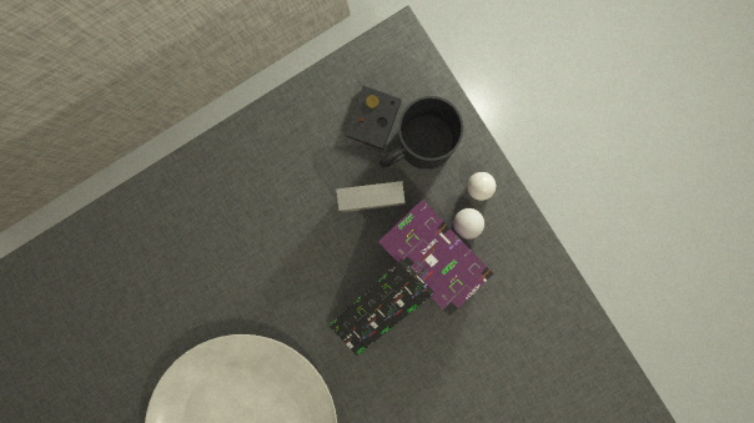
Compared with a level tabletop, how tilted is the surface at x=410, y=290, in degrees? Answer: 29
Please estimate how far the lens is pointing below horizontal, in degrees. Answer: 87
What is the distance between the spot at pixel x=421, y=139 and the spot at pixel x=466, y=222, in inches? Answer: 5
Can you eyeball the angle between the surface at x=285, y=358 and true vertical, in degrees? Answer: 65
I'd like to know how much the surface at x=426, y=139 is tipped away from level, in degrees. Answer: 0
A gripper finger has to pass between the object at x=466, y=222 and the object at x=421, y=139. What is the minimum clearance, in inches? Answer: 3
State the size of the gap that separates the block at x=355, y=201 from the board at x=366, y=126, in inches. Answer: 2
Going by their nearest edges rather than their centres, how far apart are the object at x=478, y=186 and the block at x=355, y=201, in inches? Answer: 4
